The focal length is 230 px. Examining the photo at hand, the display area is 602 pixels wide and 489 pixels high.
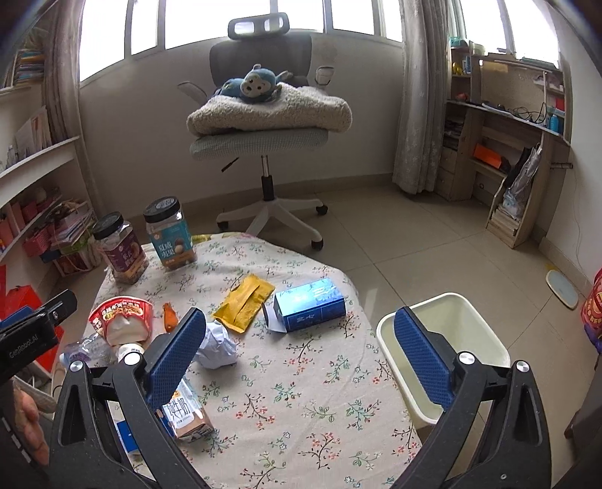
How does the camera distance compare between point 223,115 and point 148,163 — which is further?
point 148,163

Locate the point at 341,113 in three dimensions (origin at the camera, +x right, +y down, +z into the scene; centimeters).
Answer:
(12.9, -41.9, 64.4)

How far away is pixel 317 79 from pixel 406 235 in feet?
2.708

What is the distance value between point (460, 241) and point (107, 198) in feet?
6.897

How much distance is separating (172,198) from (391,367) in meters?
0.566

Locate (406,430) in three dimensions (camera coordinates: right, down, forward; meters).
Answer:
(0.142, 0.249, 0.213)

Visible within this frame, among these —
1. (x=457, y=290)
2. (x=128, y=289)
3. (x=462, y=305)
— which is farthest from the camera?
(x=457, y=290)

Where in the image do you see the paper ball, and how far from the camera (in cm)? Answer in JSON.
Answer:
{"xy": [218, 345], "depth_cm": 29.5}

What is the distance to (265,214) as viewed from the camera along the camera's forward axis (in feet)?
3.369

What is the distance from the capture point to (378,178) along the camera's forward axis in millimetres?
1558

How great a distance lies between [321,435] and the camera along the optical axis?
22.6cm

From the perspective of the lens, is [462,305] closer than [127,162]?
Yes

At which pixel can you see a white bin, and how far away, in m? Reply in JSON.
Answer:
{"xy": [469, 327], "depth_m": 0.365}

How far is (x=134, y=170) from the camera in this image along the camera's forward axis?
108.8 cm

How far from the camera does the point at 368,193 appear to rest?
1.472m

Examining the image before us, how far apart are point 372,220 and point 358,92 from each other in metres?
0.837

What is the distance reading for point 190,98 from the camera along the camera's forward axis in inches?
38.94

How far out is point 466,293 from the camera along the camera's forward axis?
729 millimetres

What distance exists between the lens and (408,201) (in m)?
1.374
